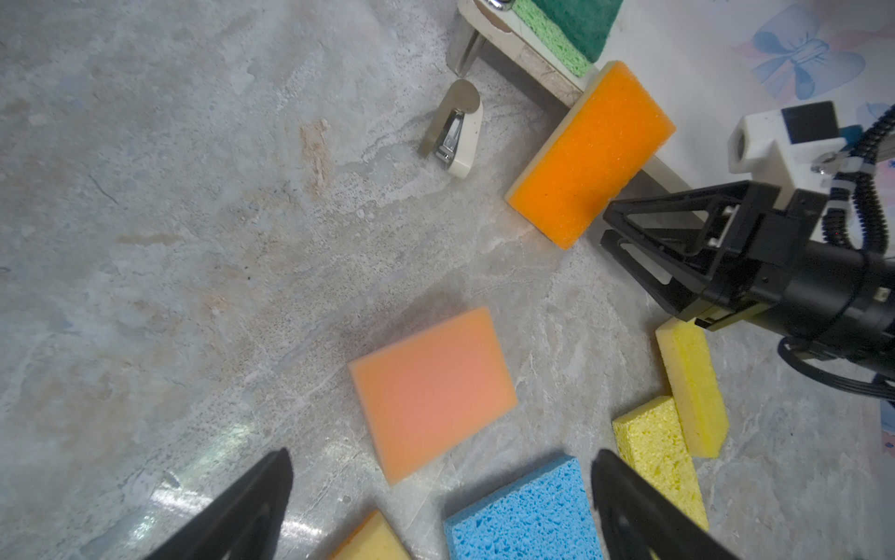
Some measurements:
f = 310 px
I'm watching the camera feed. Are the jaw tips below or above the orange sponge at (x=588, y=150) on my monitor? Below.
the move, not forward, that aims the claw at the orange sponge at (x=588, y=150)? Right: 4.7 inches / up: 2.7 inches.
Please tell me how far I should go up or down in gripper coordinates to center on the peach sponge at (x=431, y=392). Down: 2.3 inches.
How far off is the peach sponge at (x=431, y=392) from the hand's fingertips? 4.2 inches.
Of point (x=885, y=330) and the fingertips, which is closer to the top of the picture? Point (x=885, y=330).
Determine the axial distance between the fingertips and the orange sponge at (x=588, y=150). 7.8 inches.
